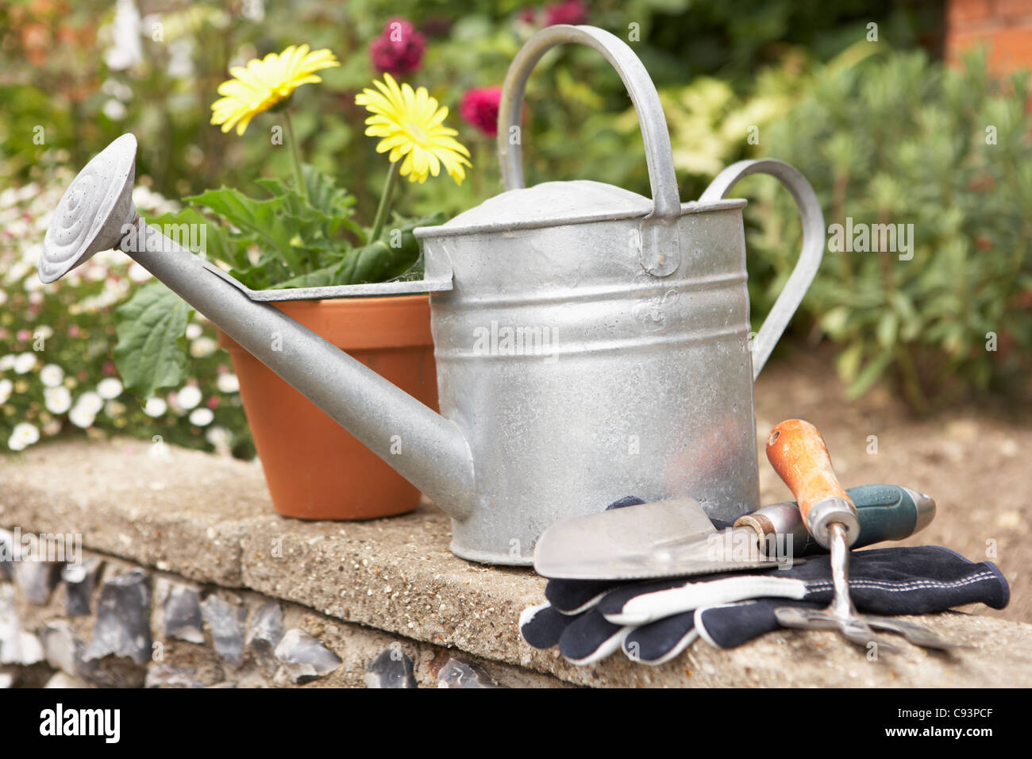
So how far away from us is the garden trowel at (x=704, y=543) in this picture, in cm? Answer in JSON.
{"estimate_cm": 95.4}
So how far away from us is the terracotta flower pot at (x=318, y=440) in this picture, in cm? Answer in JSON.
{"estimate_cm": 118.2}
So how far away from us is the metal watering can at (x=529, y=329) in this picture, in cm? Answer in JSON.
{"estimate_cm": 101.3}
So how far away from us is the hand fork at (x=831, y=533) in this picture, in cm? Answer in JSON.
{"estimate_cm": 92.5}
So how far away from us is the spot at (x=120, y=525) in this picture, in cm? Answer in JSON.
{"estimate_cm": 132.7}
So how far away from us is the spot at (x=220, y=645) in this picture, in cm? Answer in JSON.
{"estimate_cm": 125.3}
